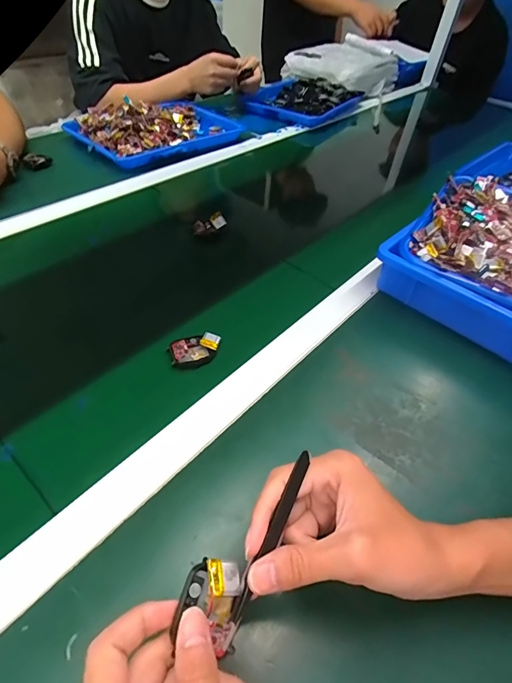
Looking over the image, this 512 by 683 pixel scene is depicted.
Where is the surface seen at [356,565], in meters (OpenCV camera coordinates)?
(0.057, 0.126, 0.223)

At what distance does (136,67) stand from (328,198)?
4.202 feet

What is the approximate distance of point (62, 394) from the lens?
1228mm

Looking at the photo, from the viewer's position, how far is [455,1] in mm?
1217

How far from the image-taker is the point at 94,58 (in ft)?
3.008

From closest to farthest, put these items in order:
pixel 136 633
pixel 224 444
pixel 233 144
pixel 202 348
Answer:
pixel 136 633
pixel 224 444
pixel 202 348
pixel 233 144

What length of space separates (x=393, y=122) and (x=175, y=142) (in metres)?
1.196

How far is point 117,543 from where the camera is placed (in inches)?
11.72

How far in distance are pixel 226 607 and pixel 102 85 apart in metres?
1.067

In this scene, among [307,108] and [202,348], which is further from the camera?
[307,108]

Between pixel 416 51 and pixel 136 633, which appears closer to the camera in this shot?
pixel 136 633

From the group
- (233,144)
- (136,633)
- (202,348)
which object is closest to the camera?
(136,633)

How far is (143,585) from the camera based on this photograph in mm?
289

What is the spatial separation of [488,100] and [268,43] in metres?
0.911

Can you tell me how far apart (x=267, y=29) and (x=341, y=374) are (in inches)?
68.76

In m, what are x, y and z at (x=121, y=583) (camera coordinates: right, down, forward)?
(-0.098, 0.176, 0.284)

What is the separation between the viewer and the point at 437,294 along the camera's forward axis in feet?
1.548

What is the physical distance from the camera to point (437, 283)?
1.518 ft

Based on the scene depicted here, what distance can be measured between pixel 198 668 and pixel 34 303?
43.99 inches

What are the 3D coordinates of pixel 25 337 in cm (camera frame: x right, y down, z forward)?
(-66.5, -1.0, 111.7)

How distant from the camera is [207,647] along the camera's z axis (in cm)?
20.9

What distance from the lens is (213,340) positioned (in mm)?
431

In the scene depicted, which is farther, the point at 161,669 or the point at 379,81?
the point at 379,81
